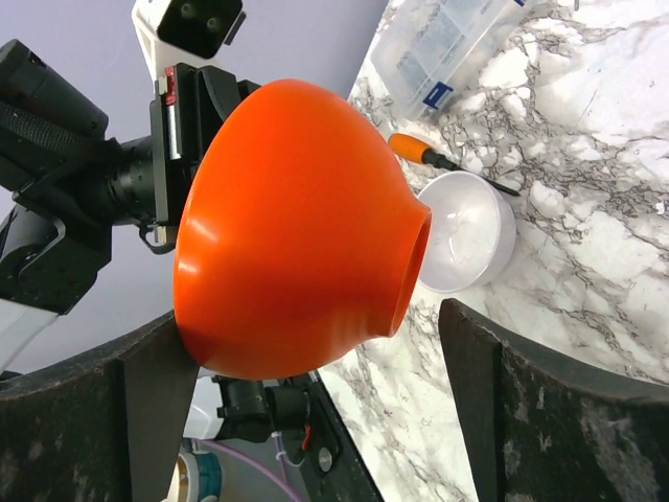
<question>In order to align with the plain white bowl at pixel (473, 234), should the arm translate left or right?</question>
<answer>Confirmed: right.</answer>
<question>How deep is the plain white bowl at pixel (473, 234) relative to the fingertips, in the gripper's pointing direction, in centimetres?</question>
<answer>19 cm from the fingertips.</answer>
